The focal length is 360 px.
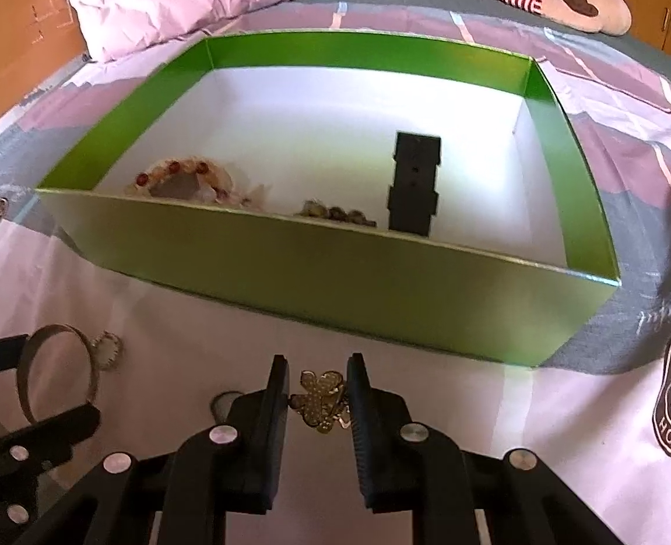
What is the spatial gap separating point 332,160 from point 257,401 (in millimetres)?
190

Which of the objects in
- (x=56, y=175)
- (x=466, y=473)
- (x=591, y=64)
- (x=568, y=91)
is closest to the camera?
(x=466, y=473)

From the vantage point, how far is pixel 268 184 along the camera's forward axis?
232mm

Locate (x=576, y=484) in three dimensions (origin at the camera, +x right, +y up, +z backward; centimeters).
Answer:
(11.0, -9.4, -11.3)

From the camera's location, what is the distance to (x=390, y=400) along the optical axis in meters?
0.09

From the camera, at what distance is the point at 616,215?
0.668 feet

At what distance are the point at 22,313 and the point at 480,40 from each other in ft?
2.00

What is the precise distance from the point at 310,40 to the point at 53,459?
305mm

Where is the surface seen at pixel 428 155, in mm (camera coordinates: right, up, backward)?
(40, 50, -145)

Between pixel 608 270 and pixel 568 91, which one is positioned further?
pixel 568 91

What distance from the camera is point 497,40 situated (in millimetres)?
414

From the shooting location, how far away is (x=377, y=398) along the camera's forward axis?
0.309ft

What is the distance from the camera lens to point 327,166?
0.24 m

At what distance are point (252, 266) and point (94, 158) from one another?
5.67 inches

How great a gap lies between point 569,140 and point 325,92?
0.20 meters

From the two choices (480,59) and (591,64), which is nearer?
(480,59)

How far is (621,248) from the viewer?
0.19 meters

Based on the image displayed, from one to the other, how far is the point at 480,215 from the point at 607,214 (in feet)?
0.36

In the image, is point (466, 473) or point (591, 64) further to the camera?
point (591, 64)

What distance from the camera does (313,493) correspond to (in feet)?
0.41

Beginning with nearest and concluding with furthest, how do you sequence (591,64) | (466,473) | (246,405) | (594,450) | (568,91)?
(466,473)
(246,405)
(594,450)
(568,91)
(591,64)

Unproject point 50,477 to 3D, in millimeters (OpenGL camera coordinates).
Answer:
(-147, -107, -119)

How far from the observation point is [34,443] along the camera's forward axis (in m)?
0.09
